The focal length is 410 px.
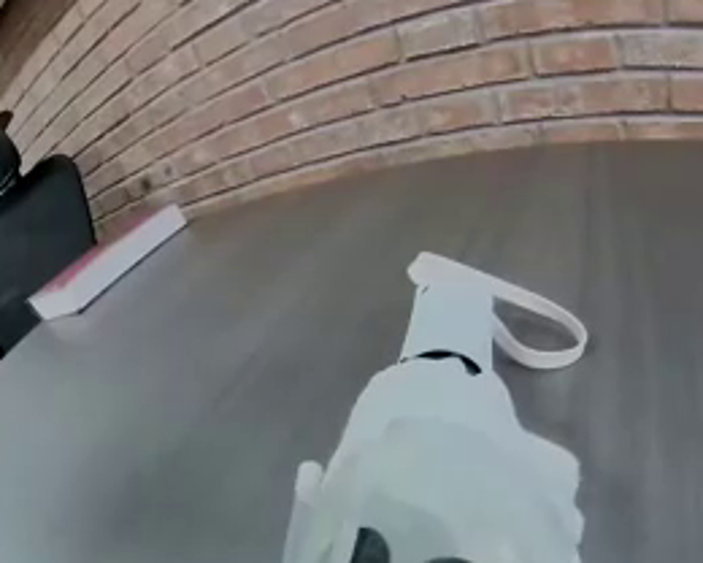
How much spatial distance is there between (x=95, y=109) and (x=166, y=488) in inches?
42.74

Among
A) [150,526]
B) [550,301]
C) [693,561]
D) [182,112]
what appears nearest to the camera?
[693,561]

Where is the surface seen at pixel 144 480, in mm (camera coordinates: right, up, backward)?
(-123, -106, -203)

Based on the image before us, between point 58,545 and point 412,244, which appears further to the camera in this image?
point 412,244

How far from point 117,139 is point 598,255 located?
1099 millimetres

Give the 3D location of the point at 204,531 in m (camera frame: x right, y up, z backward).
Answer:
(-0.071, -0.109, -0.157)

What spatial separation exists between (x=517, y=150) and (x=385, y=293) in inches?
12.92

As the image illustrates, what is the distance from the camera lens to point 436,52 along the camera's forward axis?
2.032 ft

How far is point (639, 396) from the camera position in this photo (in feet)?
0.467

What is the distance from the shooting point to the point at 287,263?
0.401 metres

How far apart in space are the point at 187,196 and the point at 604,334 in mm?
991

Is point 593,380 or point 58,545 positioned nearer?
point 593,380

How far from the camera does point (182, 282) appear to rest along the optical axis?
1.577 feet

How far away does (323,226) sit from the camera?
18.32 inches

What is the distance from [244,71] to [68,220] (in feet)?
1.681

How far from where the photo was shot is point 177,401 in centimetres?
26.0

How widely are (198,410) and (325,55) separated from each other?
0.643 metres

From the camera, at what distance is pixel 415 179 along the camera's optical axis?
0.505 meters

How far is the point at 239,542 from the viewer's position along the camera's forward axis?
0.477 ft

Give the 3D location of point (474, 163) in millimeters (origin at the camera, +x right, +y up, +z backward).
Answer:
(143, 145, -493)

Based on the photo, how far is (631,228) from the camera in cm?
25.9

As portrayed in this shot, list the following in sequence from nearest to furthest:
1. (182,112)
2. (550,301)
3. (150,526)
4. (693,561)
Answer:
(693,561) < (150,526) < (550,301) < (182,112)

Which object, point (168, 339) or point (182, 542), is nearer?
point (182, 542)
